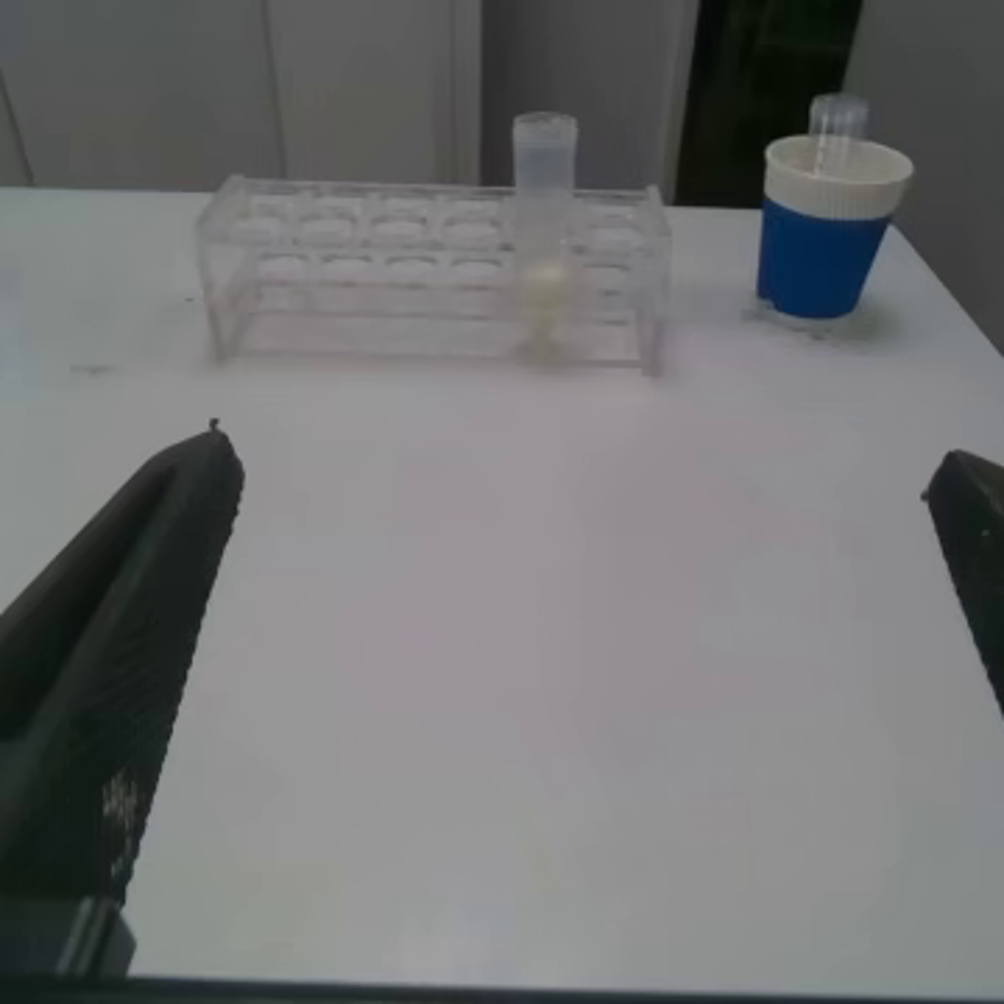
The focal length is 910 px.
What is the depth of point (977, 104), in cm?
140.5
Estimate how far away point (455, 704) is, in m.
0.314
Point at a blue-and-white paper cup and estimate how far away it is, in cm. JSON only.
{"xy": [829, 207], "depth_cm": 47.8}
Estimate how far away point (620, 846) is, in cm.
27.5
